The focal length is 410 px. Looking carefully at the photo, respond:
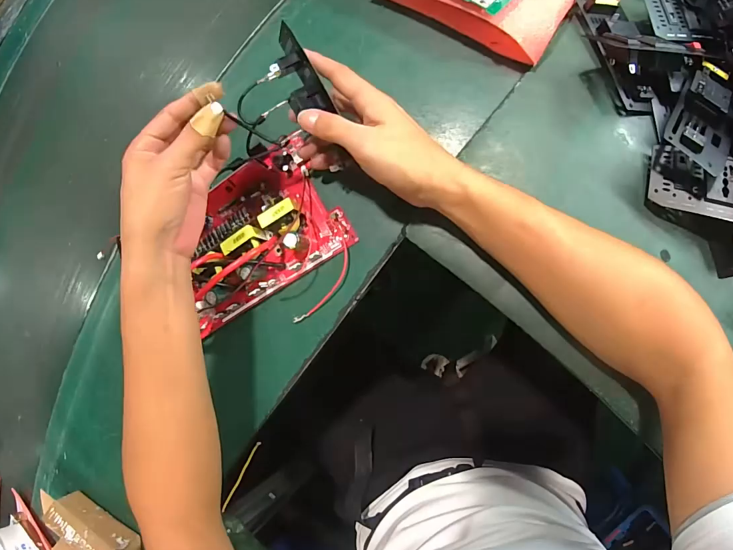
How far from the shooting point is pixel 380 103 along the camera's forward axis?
11.32 inches

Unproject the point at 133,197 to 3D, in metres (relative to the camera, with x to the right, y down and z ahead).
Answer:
(-0.158, -0.057, 0.245)

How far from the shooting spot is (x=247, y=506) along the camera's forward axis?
1.876 ft

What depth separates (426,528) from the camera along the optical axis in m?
0.350

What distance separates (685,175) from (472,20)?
0.789 feet

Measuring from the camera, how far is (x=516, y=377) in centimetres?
49.4

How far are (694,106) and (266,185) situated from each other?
15.33 inches

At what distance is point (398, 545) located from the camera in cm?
35.1

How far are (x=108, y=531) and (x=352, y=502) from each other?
348 mm

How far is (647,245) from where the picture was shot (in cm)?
28.7

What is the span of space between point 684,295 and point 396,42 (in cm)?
33.2

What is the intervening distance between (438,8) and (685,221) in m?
0.304

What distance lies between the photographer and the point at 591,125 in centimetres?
30.5

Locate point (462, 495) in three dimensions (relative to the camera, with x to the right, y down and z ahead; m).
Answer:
(0.100, 0.221, 0.365)

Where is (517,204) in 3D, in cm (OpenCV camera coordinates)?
(10.2, -4.9, 26.2)

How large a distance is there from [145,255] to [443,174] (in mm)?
212

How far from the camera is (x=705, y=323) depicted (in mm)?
201

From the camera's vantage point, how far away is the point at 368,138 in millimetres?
274
